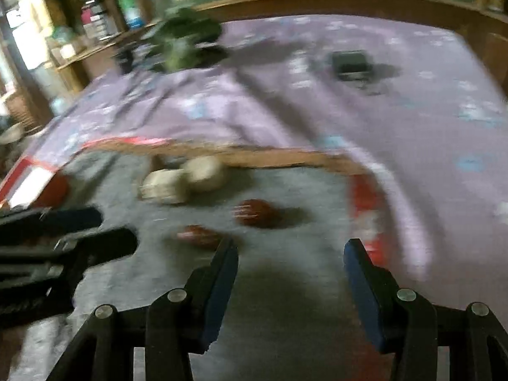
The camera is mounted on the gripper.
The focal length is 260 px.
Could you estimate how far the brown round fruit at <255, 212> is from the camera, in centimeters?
16.9 centimeters
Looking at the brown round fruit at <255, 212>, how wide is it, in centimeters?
1.9 centimeters
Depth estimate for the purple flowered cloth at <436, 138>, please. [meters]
0.211 meters
